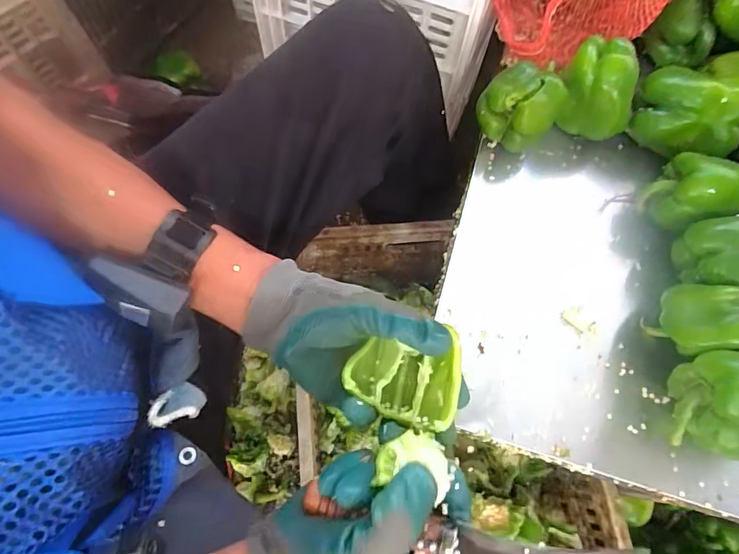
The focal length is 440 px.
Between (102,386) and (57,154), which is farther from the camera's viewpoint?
(57,154)

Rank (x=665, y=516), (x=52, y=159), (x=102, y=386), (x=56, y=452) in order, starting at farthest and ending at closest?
(x=665, y=516) > (x=52, y=159) > (x=102, y=386) > (x=56, y=452)

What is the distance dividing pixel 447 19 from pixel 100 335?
18.86 inches

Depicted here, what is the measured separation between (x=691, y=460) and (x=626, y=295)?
0.531 feet

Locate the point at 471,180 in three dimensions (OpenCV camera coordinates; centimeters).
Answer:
(11.6, -11.0, 50.2)

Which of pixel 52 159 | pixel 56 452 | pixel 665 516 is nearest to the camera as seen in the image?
pixel 56 452

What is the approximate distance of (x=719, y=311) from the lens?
38.4 cm

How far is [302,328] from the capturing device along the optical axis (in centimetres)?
33.3

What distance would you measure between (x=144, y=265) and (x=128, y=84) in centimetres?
47.5

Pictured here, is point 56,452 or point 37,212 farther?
point 37,212

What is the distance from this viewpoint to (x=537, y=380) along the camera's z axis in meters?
0.421

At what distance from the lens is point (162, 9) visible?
0.973m

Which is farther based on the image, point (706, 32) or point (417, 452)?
point (706, 32)

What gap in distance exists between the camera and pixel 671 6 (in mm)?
519

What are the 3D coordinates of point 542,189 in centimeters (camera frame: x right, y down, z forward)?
(19.8, -10.0, 50.9)

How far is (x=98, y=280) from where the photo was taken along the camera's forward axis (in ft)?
0.976

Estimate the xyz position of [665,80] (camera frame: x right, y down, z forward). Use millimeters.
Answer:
(316, -210, 473)

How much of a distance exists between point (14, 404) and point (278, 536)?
0.562 feet

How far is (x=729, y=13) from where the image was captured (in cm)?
50.3

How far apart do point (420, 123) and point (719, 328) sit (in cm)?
33.3

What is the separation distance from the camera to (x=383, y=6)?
395mm

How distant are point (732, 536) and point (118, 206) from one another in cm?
85.8

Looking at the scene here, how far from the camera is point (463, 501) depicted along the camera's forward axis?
0.305 metres
